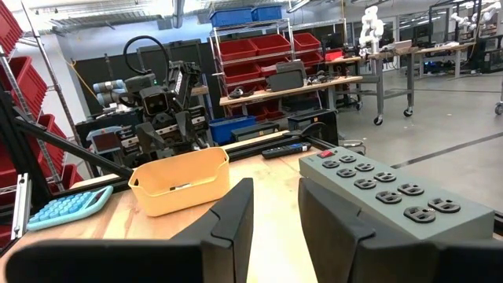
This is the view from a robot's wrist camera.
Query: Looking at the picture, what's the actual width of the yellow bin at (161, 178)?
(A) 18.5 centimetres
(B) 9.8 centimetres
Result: (A)
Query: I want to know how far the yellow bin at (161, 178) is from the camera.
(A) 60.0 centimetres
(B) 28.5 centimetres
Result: (A)
